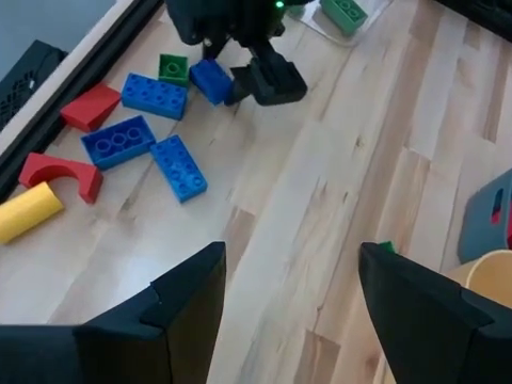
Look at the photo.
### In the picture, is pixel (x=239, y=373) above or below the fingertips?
below

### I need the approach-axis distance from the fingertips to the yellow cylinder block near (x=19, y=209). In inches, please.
7.0 inches

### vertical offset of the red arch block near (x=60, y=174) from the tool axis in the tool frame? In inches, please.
1.6 inches down

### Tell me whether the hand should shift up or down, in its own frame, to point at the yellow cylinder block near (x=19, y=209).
down

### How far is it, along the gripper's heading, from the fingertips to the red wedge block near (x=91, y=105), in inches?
10.5 inches

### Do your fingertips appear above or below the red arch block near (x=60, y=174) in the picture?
below

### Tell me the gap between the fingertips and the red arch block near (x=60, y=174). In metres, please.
0.307 metres

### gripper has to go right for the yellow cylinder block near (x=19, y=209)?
no

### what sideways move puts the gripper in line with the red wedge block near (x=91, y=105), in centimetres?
18.6 centimetres left

